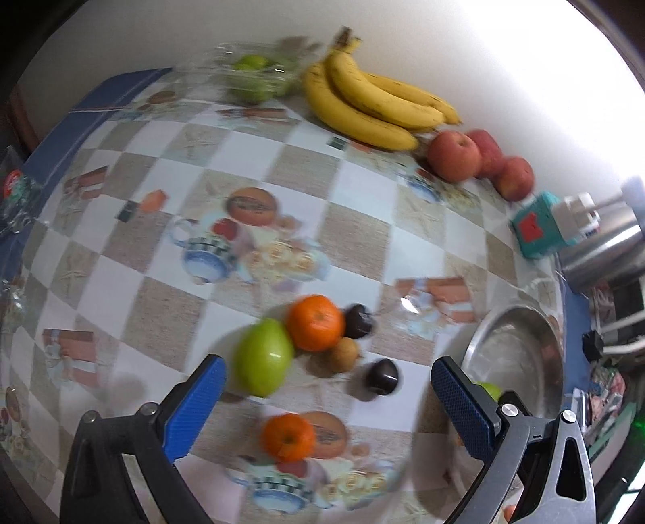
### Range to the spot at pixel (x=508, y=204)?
320mm

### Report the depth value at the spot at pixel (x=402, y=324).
209mm

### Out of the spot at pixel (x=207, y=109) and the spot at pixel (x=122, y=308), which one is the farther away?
the spot at pixel (x=207, y=109)

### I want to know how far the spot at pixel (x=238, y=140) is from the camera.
232mm

